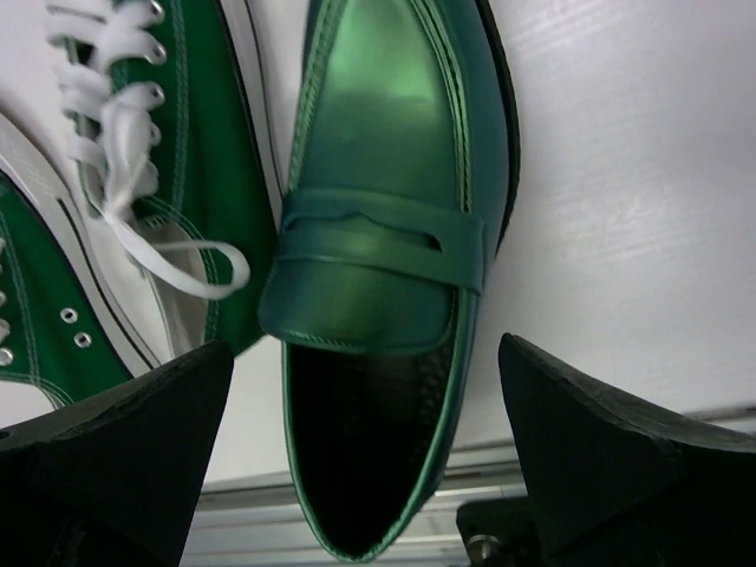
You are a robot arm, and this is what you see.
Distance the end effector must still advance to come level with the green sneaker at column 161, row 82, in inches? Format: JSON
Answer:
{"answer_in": 4.9}
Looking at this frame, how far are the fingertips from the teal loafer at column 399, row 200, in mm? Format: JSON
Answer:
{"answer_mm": 65}
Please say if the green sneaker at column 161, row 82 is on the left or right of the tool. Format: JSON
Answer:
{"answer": "left"}
